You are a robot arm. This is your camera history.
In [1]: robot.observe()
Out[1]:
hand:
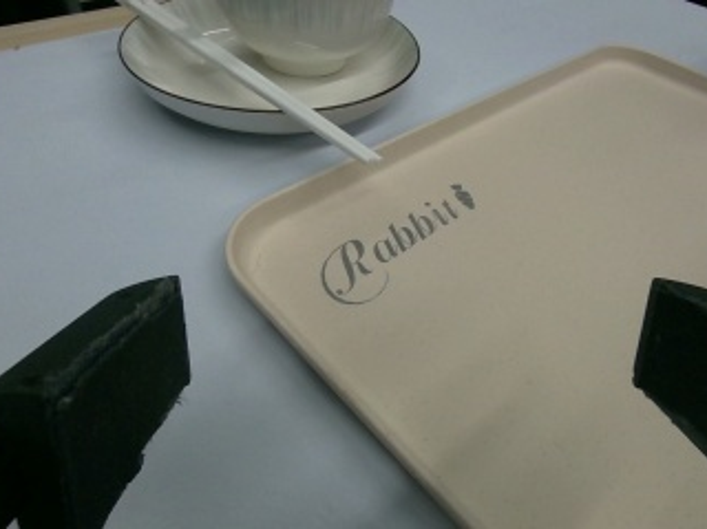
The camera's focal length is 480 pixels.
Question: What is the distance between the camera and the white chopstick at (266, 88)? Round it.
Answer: Relative to the camera, the white chopstick at (266, 88) sits at a depth of 10 in.

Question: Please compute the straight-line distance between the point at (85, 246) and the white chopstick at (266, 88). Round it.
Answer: The segment joining the point at (85, 246) and the white chopstick at (266, 88) has a length of 5 in.

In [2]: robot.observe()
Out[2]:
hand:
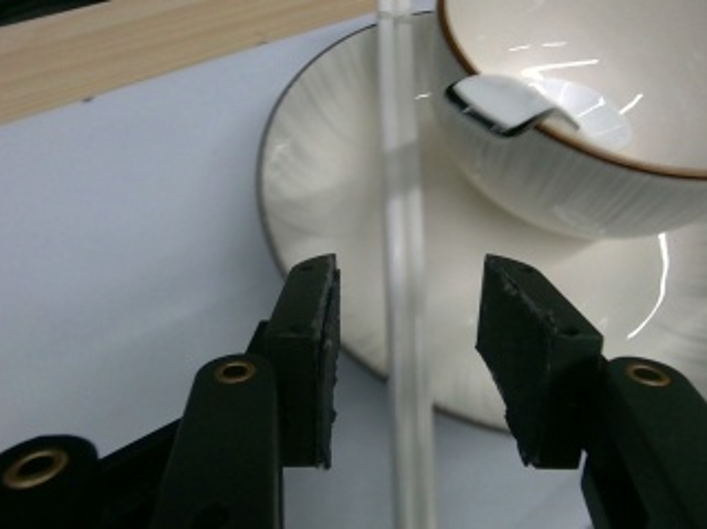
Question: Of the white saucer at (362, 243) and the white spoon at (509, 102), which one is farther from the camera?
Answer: Comparing how far the white spoon at (509, 102) and the white saucer at (362, 243) are from the camera, the farther is the white saucer.

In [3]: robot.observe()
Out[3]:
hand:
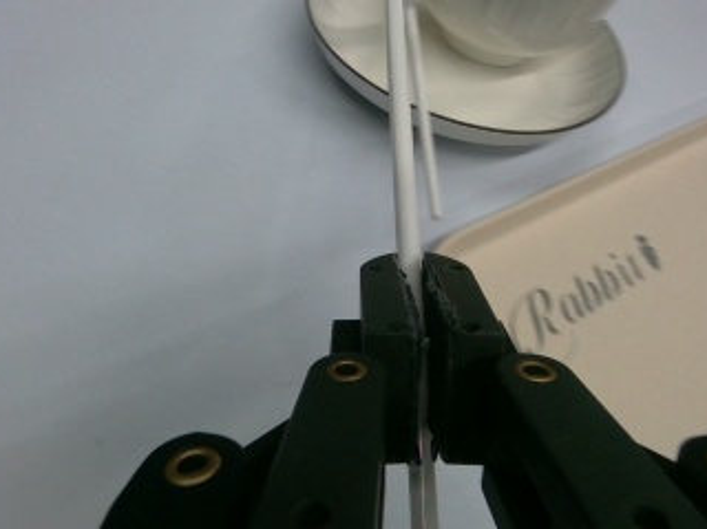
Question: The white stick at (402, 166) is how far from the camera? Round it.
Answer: The distance between the camera and the white stick at (402, 166) comes out to 5 in.

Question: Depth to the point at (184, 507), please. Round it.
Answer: Looking through the camera, the point at (184, 507) is about 2 in away.

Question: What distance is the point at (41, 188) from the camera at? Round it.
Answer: The point at (41, 188) lies at roughly 8 in from the camera.

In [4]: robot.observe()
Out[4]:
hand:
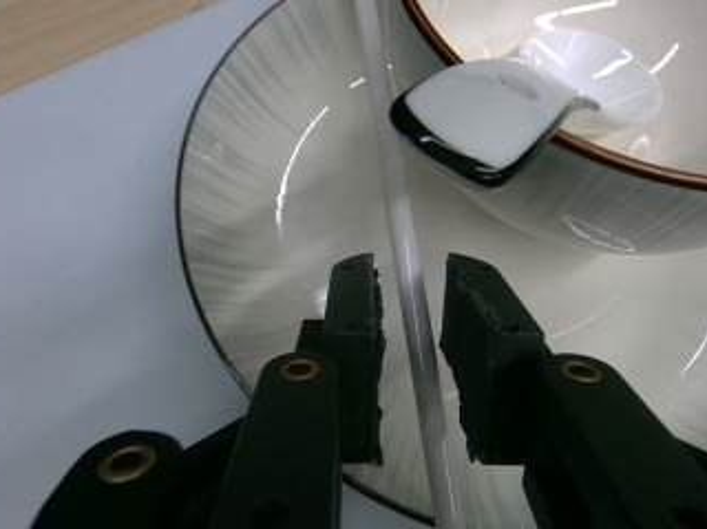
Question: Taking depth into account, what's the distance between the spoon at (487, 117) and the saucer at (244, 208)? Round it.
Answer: The spoon at (487, 117) and the saucer at (244, 208) sit about 4 in from each other.

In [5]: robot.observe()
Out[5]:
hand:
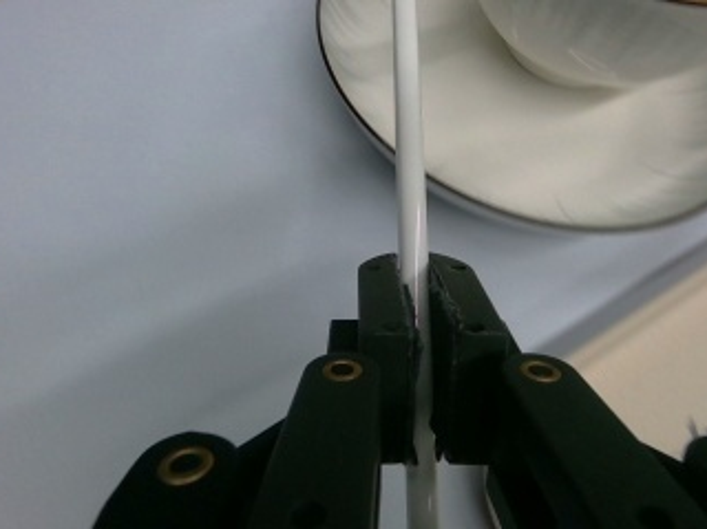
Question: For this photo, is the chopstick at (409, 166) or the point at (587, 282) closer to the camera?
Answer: Out of the chopstick at (409, 166) and the point at (587, 282), closest to the camera is the chopstick at (409, 166).

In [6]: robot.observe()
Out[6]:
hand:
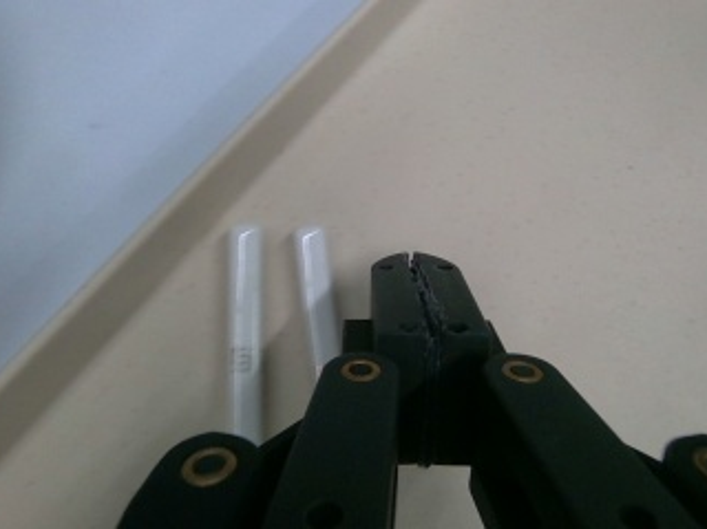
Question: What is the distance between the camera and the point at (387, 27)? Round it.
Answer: The point at (387, 27) sits 6 in from the camera.

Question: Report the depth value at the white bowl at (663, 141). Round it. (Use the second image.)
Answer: The camera is separated from the white bowl at (663, 141) by 7 in.

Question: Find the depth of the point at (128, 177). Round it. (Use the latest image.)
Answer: From the look of it, the point at (128, 177) is 5 in from the camera.

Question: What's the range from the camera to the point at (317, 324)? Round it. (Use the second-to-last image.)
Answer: The point at (317, 324) sits 7 in from the camera.

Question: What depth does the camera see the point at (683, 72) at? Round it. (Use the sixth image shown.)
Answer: The picture puts the point at (683, 72) at a depth of 6 in.

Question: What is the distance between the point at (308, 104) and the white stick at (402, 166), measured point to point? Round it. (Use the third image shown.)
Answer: The segment joining the point at (308, 104) and the white stick at (402, 166) has a length of 6 in.

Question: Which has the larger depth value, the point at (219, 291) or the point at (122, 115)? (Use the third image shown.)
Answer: Of the pair the point at (219, 291) and the point at (122, 115), the one farther out is the point at (122, 115).

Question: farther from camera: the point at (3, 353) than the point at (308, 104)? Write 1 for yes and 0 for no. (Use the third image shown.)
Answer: 0

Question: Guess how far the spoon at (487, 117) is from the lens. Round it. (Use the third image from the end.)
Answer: The estimated depth of the spoon at (487, 117) from the camera is 2 in.

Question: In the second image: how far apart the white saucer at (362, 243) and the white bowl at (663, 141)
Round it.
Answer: Measured point to point, the white saucer at (362, 243) and the white bowl at (663, 141) are 4 in apart.

